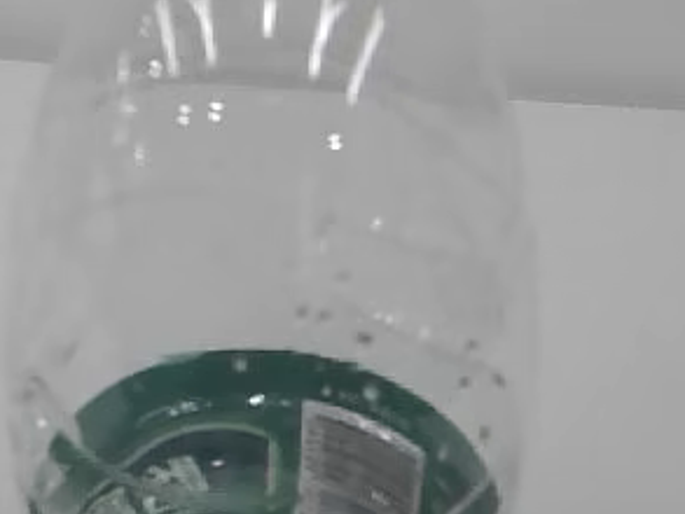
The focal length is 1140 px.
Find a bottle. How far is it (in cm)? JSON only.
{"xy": [270, 293], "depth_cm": 31.3}
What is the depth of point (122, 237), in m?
0.335
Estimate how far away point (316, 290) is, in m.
0.314
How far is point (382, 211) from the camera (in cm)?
34.8
